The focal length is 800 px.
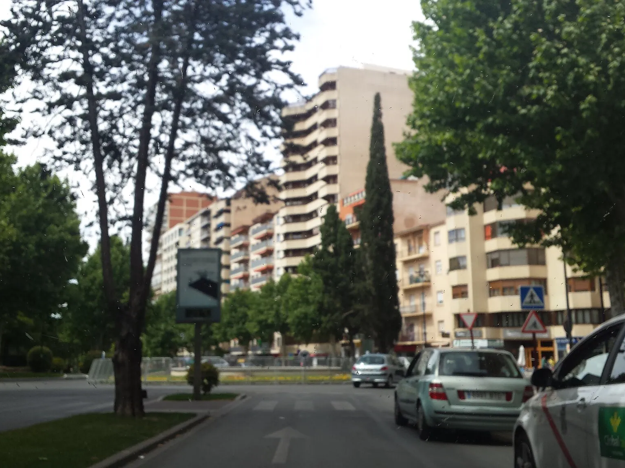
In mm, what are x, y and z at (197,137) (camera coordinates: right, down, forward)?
(-2510, -2093, 17280)

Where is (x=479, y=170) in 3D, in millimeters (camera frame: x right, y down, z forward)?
(4204, -1591, 20228)

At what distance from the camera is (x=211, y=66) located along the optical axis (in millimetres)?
16560

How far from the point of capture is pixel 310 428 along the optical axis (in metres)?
15.4

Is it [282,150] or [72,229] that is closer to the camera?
[282,150]

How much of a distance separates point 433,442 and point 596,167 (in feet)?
25.2

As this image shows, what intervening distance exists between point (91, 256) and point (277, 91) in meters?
58.6

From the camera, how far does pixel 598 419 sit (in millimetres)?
5373

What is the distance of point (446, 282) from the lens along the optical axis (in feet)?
239

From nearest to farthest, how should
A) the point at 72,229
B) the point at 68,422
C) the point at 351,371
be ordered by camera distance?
the point at 68,422 < the point at 351,371 < the point at 72,229

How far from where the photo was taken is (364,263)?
64.7 metres

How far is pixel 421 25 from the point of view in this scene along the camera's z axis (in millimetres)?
21621

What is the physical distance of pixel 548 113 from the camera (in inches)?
684

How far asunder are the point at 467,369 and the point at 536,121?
265 inches

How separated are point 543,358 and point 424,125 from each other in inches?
1793

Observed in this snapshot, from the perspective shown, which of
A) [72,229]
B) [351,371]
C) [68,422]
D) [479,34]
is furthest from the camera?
[72,229]

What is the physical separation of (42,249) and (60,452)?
41940 mm

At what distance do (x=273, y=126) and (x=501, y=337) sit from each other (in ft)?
180

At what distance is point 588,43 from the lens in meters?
16.9

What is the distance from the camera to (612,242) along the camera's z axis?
1992cm

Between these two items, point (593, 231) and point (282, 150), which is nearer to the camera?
point (282, 150)

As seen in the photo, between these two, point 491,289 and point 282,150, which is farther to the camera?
point 491,289

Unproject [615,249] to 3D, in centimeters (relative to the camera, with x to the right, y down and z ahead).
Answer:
(752, 38, 2013)
